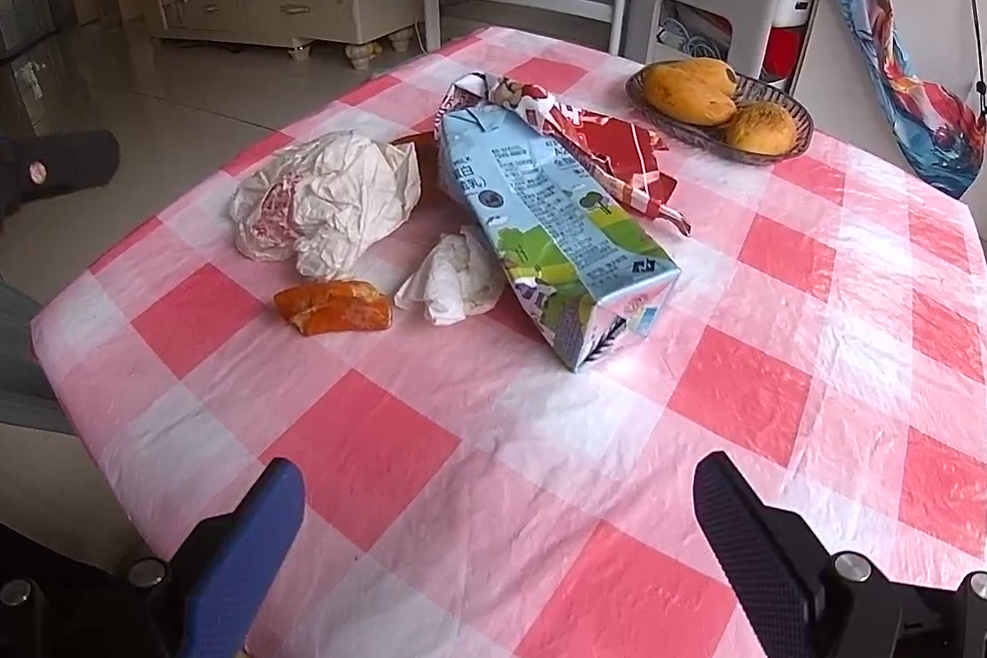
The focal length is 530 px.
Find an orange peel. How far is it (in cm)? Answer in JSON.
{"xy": [333, 308], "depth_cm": 20.9}
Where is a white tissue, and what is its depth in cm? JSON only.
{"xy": [453, 278], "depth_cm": 21.8}
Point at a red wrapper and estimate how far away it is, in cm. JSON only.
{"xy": [602, 132], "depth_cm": 28.9}
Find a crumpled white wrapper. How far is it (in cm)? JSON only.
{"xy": [329, 201], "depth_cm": 22.3}
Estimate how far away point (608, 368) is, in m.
0.211
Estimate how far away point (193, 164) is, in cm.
114.6
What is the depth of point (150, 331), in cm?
21.4
